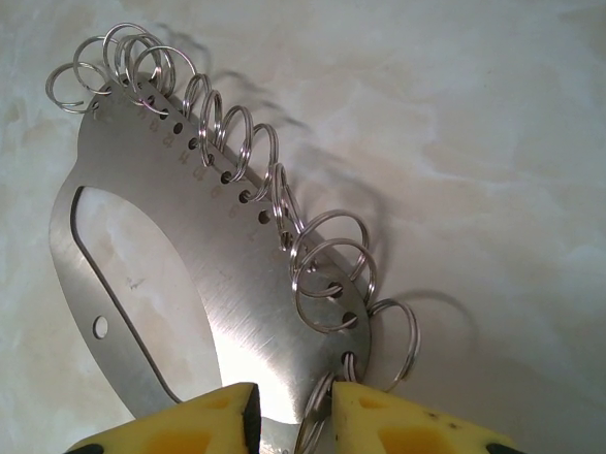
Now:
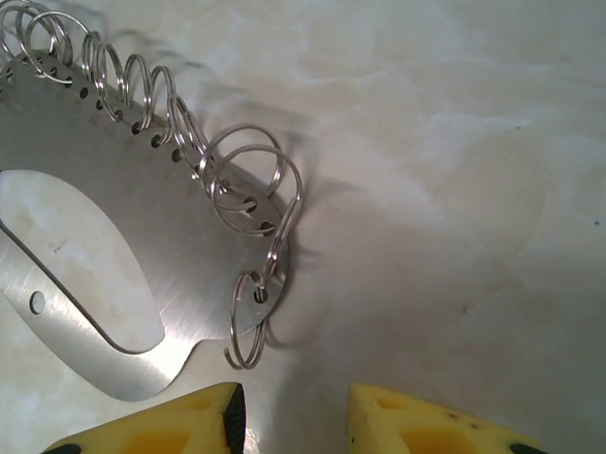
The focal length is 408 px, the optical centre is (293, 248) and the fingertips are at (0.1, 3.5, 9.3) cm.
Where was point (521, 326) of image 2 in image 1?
out of view
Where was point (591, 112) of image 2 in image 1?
out of view
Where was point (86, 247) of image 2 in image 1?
[163, 292]
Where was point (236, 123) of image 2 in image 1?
[339, 208]
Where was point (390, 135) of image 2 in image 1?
[518, 255]
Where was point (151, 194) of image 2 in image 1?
[230, 251]
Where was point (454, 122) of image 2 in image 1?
[604, 259]
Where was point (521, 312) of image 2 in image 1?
out of view
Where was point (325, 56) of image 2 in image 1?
[454, 149]
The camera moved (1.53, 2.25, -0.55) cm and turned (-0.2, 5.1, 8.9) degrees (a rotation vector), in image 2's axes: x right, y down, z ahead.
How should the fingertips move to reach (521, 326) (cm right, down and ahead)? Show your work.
In image 1: out of view, so can't triangulate
Depth by eye ≈ 8.3 cm
Right of the camera = (x - centre x) · depth / focal length = (521 - 293) · 8.3 / 408 = 4.6 cm
Down from the camera = (y - centre y) · depth / focal length = (326 - 248) · 8.3 / 408 = 1.6 cm
From the fingertips = (right, down, depth) - fingertips = (4.6, 1.6, 8.3) - (0.1, 3.5, 9.3) = (4.5, -1.9, -1.0) cm
Between the fingers? no
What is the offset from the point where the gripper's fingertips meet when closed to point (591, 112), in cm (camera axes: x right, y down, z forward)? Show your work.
In image 1: out of view, so can't triangulate
Depth by eye ≈ 8.3 cm
Right of the camera = (x - centre x) · depth / focal length = (591 - 293) · 8.3 / 408 = 6.1 cm
Down from the camera = (y - centre y) · depth / focal length = (112 - 248) · 8.3 / 408 = -2.8 cm
From the fingertips = (right, down, depth) - fingertips = (6.1, -2.8, 8.3) - (0.1, 3.5, 9.3) = (6.0, -6.3, -1.0) cm
Between the fingers? no
